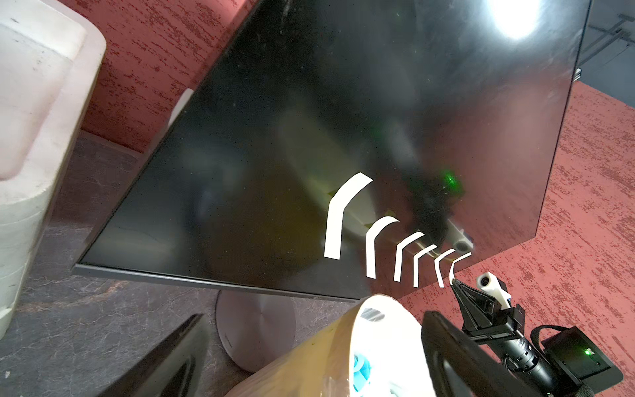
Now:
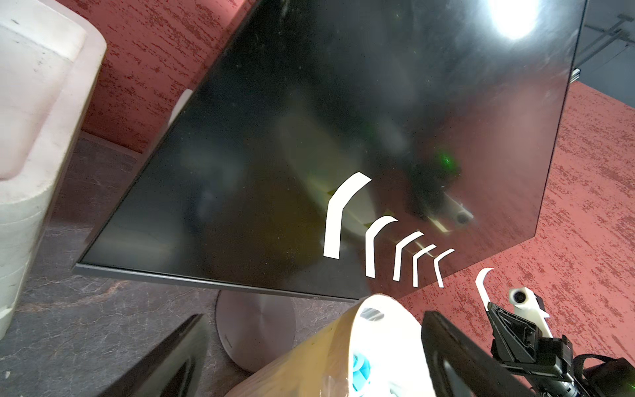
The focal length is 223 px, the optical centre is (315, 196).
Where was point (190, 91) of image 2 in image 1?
[190, 91]
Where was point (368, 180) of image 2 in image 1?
[369, 180]
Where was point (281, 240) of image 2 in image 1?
[282, 240]
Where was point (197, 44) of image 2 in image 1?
[198, 43]
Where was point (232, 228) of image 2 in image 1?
[233, 228]
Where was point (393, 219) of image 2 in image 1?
[394, 220]
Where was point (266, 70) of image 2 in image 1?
[267, 70]
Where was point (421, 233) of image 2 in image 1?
[421, 234]
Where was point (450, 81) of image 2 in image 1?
[452, 81]
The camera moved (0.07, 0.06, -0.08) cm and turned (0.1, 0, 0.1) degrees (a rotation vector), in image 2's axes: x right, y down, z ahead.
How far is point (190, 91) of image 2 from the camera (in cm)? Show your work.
In image 1: (190, 91)
Lens distortion: small, but non-square pixels can throw off triangulation
Depth ≈ 10.7 cm
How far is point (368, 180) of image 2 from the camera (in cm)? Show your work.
In image 1: (369, 180)
Lens distortion: small
With the camera's turn undone = (369, 180) rotated by (-0.1, 0, -0.1) degrees = (369, 180)
Parallax in x = 369 - 368 = 1 px, too small to triangulate
Depth ≈ 18.2 cm
